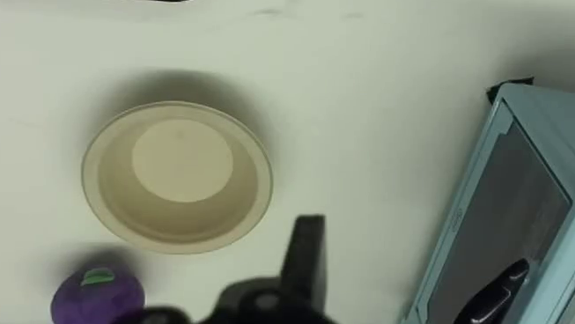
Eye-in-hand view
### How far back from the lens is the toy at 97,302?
approximately 60.8 centimeters

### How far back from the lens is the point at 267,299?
approximately 11.7 centimeters

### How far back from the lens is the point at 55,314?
approximately 62.5 centimeters

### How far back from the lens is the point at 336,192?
approximately 62.4 centimeters

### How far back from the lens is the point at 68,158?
approximately 59.2 centimeters

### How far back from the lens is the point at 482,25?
approximately 53.3 centimeters

